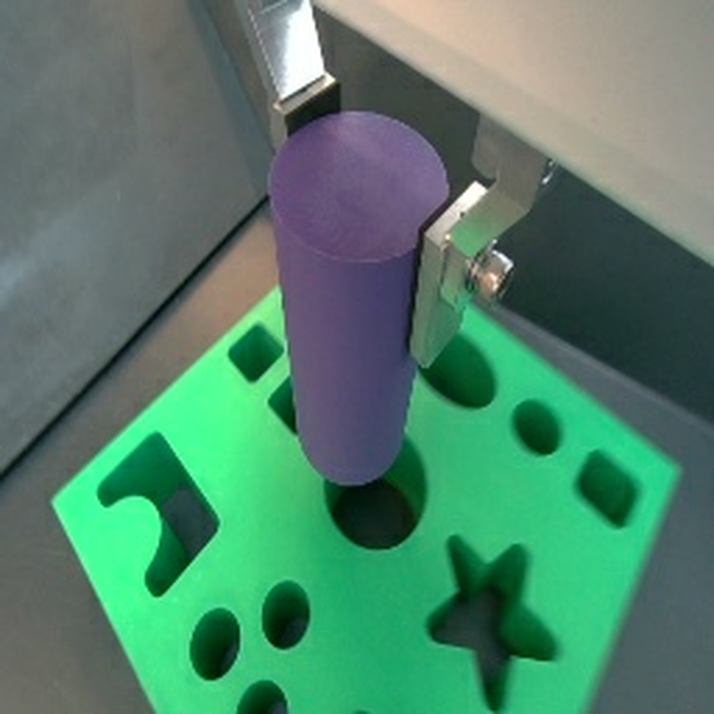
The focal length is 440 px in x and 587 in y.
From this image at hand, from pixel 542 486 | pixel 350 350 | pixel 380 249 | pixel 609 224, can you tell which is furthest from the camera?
pixel 609 224

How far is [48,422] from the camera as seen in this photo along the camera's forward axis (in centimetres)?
29.5

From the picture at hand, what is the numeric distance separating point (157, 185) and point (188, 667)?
0.278 meters

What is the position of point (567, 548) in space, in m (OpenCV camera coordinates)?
(0.104, 0.068, 0.205)

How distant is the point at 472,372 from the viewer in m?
0.275

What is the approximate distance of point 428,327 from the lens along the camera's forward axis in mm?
125

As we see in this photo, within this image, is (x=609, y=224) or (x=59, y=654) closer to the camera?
(x=59, y=654)

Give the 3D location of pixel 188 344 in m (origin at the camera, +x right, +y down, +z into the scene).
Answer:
(-0.122, -0.007, 0.331)

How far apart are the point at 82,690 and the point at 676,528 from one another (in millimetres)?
341

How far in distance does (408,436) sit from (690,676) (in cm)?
17.1

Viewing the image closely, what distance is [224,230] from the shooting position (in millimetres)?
379

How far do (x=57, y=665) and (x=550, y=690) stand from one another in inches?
9.71

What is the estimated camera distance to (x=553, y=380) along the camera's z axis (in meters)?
0.250

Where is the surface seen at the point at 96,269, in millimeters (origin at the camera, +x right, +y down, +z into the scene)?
(-187, -49, 320)

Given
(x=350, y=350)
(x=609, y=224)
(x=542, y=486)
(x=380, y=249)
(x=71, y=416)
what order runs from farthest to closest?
(x=71, y=416), (x=609, y=224), (x=542, y=486), (x=350, y=350), (x=380, y=249)

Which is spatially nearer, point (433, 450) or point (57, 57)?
point (433, 450)

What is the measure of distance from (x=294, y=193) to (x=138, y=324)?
0.261m

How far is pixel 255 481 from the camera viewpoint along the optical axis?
22.4 centimetres

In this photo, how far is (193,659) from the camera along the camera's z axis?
0.190 metres

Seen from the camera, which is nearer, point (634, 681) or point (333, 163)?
point (333, 163)

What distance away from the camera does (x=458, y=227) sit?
10.6 centimetres

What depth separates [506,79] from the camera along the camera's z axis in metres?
0.070

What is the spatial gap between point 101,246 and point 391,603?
28.3 cm
